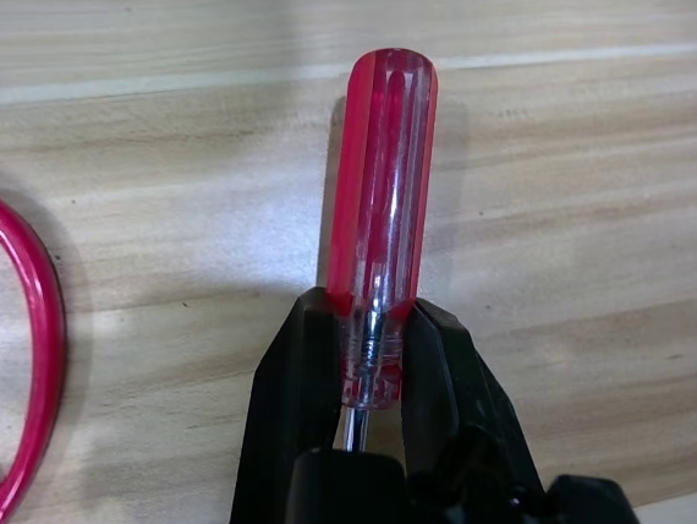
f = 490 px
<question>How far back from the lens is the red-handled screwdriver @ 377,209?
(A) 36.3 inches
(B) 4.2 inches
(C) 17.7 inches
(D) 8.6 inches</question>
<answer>B</answer>
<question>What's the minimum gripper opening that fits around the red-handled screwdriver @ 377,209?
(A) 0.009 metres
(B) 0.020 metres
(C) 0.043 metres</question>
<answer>B</answer>
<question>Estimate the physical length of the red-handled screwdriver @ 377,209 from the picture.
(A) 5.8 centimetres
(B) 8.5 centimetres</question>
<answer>B</answer>
